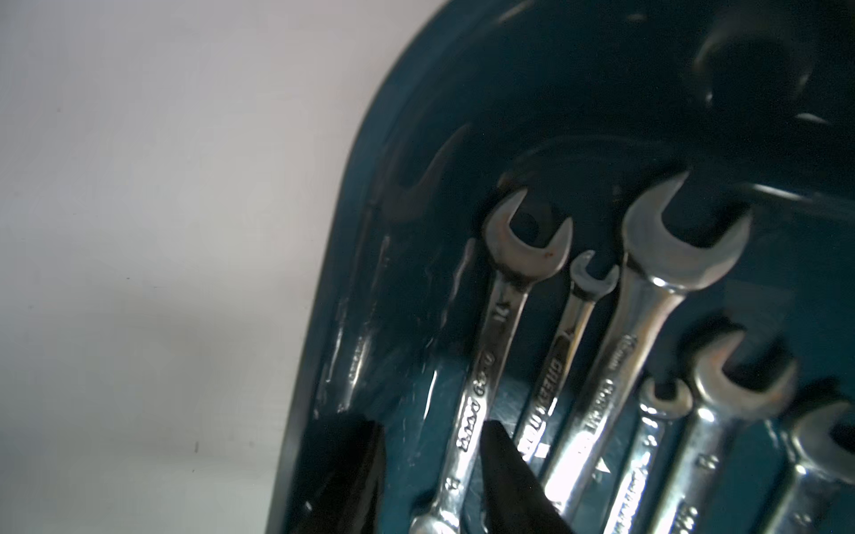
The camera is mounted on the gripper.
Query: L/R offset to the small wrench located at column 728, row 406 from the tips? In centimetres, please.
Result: 9.6 cm right
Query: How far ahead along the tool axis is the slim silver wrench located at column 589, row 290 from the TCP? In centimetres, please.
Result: 2.6 cm
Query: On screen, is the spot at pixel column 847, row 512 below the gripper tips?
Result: yes
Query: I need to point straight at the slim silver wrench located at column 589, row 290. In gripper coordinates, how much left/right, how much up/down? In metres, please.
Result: 0.055 m right, then 0.035 m up
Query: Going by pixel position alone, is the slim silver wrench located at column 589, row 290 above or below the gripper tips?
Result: above
